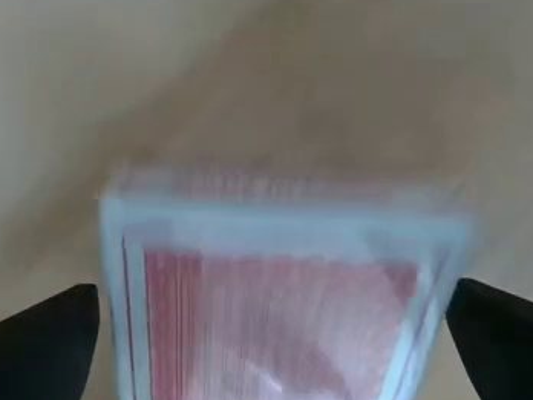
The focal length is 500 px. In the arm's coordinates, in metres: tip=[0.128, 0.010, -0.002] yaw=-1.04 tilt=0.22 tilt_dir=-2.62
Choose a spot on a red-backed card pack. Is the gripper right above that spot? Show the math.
Red-backed card pack: at (284, 275)
Going straight down, the gripper lands at: (270, 297)
Offset right in the image ≈ 0.002 m
Offset up in the image ≈ 0.011 m
Image right, in the arm's axes = (cos(yaw), sin(yaw)) = (cos(-1.04), sin(-1.04)) = (0.506, -0.862)
Image up, in the arm's axes = (-sin(yaw), cos(yaw)) = (0.862, 0.506)
Move = offset right * image right + offset up * image up = 0.002 * (0.506, -0.862) + 0.011 * (0.862, 0.506) = (0.010, 0.004) m
Target = tip + move = (0.128, 0.010) + (0.010, 0.004) = (0.138, 0.014) m
Length of the move = sqrt(0.010^2 + 0.004^2) = 0.011 m
Lined up (within 0.02 m)? 0.011 < 0.02, so yes
